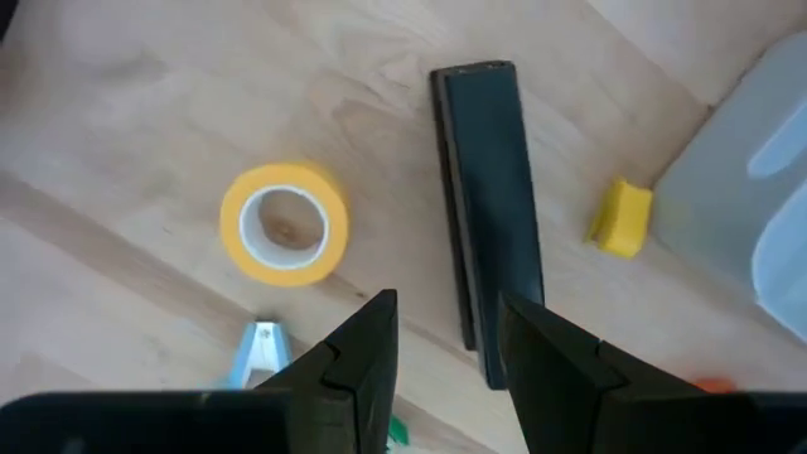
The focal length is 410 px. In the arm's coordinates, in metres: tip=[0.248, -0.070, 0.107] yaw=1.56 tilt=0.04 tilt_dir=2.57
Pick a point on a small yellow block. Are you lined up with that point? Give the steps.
Small yellow block: at (618, 232)
Going straight down, the gripper lands at: (421, 199)
Offset right in the picture ≈ 0.100 m
Offset up in the picture ≈ -0.014 m
Picture right, in the arm's axes = (cos(yaw), sin(yaw)) = (cos(1.56), sin(1.56)) = (0.011, 1.000)
Picture up, in the arm's axes = (-sin(yaw), cos(yaw)) = (-1.000, 0.011)
Move = offset right × picture right + offset up × picture up = 0.100 × (0.011, 1.000) + (-0.014) × (-1.000, 0.011) = (0.015, 0.100) m
Goal = tip + move = (0.248, -0.070) + (0.015, 0.100) = (0.263, 0.030) m
Distance to move = √(0.015² + 0.100²) = 0.101 m
Lined up (within 0.02 m)? 0.101 ≥ 0.02, so no
